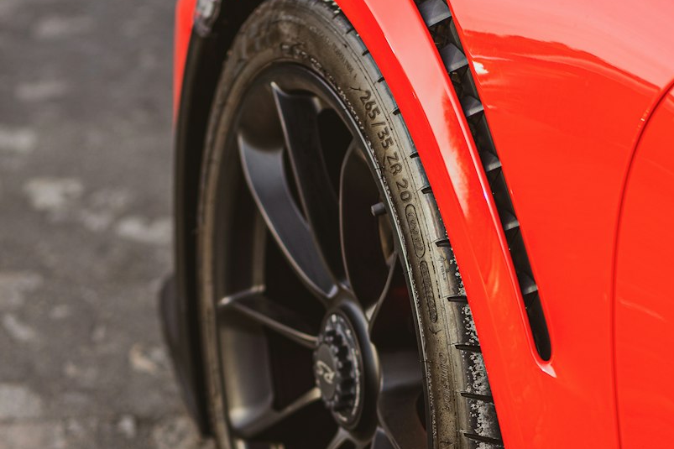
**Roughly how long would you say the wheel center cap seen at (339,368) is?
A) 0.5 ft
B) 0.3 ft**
B)

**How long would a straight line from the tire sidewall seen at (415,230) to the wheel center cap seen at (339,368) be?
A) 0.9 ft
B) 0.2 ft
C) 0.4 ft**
A)

